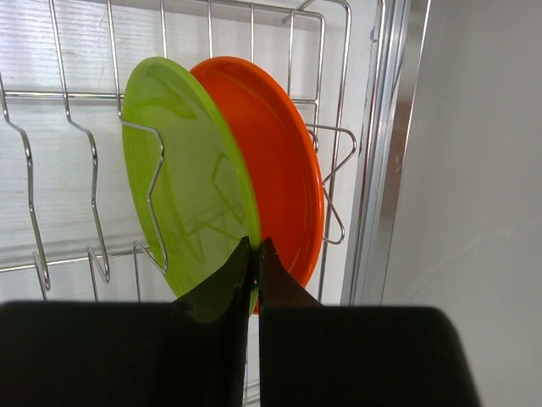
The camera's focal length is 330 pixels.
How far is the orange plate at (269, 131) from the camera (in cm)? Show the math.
True span ≈ 10.8 cm
Edges: (230, 57), (317, 258)
Span in the image = sqrt((317 - 230)^2 + (258 - 57)^2) = 219 px
Distance = focal length * true span / span in the image = 330 * 10.8 / 219 = 16.3 cm
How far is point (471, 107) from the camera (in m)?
0.33
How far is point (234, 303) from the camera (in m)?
0.08
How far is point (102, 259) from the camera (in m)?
0.26
